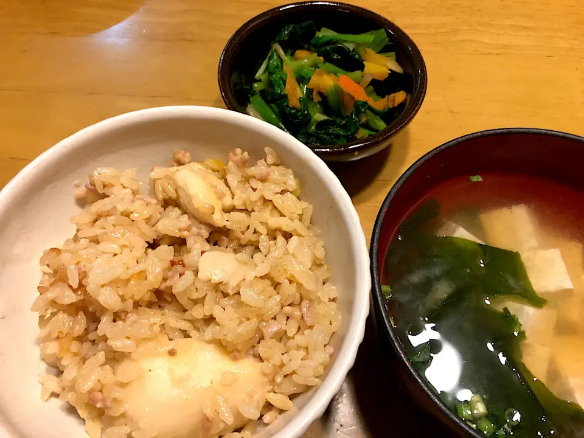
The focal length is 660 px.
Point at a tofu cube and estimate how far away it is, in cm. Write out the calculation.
Pixel: (533, 320)
Endpoints: (503, 300), (553, 336)
Apparent size = sqrt((553 - 503)**2 + (336 - 300)**2) = 62 px
True size ~ 2.2 cm
Distance from the camera = focal length * true size / apparent size = 660 * 2.2 / 62 = 23.4 cm
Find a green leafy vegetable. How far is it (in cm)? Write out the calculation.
Pixel: (337, 37)
Endpoints: (312, 39), (374, 38)
Apparent size = sqrt((374 - 312)**2 + (39 - 38)**2) = 62 px
True size ~ 2.7 cm
Distance from the camera = focal length * true size / apparent size = 660 * 2.7 / 62 = 28.7 cm
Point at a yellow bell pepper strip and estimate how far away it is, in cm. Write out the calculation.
Pixel: (292, 88)
Endpoints: (286, 65), (297, 109)
Apparent size = sqrt((297 - 286)**2 + (109 - 65)**2) = 45 px
True size ~ 1.9 cm
Distance from the camera = focal length * true size / apparent size = 660 * 1.9 / 45 = 27.9 cm
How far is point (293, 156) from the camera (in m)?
0.222
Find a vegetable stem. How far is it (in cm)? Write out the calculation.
Pixel: (264, 111)
Endpoints: (251, 96), (282, 128)
Apparent size = sqrt((282 - 251)**2 + (128 - 96)**2) = 45 px
True size ~ 1.8 cm
Distance from the camera = focal length * true size / apparent size = 660 * 1.8 / 45 = 26.4 cm
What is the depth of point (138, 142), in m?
0.229
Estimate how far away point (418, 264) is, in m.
0.239
